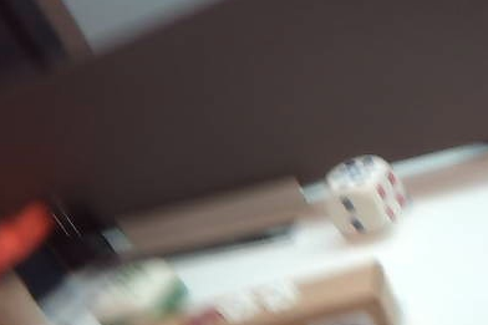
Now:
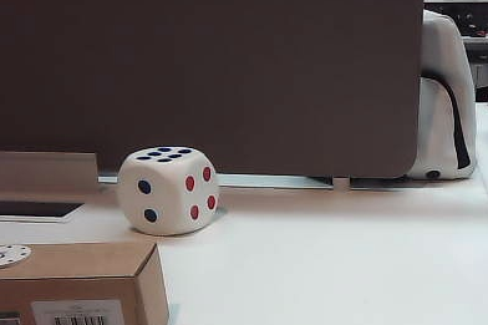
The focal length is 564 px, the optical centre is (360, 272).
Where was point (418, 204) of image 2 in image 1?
out of view
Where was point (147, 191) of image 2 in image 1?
[351, 208]
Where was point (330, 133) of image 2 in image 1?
[485, 101]
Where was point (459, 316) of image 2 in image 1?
out of view
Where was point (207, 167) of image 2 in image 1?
[390, 173]
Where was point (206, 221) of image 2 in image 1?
[398, 215]
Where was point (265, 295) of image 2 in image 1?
[468, 274]
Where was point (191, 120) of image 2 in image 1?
[362, 128]
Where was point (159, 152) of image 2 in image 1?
[351, 172]
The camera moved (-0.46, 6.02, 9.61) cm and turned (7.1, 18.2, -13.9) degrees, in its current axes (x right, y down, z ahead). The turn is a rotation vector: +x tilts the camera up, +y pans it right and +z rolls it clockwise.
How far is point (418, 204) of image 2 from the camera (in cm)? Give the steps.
In image 1: out of view, so can't triangulate
Estimated depth ≈ 72.0 cm
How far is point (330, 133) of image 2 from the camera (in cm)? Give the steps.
In image 1: (485, 101)
Lens distortion: small
Without the rotation = (485, 101) rotated by (-7.1, -18.2, 13.9) degrees = (331, 190)
Shift in y = 190 − 133 = 57 px
Pixels from centre = 190 − 272 = -82 px
Depth = (focal length × move down − pixels from centre × move ahead) ÷ shift = (564 × 6.02 − (-82) × 9.61) ÷ 57 = (3395.28 − (-788.02)) ÷ 57 = 4183.3 ÷ 57 = 73.4 cm
